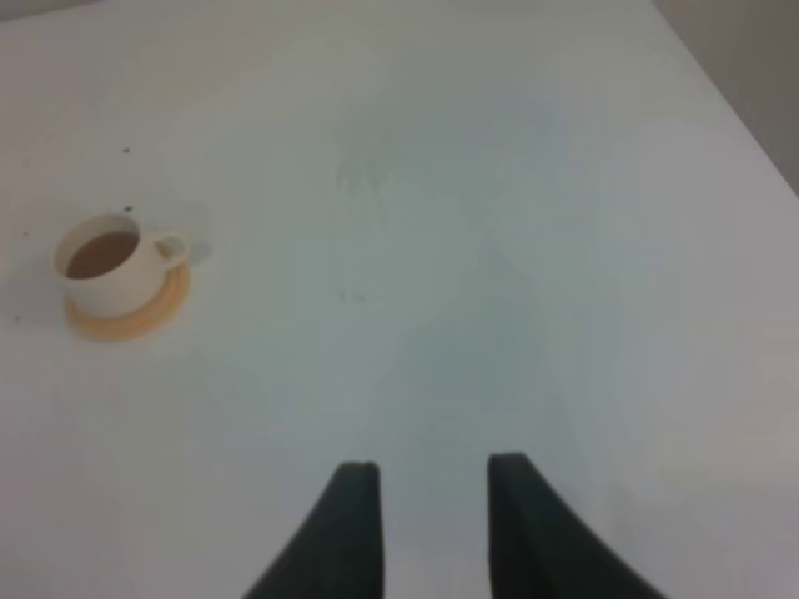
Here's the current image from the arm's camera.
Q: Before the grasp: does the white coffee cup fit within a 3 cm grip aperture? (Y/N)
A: N
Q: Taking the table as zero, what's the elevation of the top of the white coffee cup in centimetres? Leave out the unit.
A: 4
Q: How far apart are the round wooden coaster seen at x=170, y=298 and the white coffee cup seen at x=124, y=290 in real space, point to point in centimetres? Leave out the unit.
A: 3
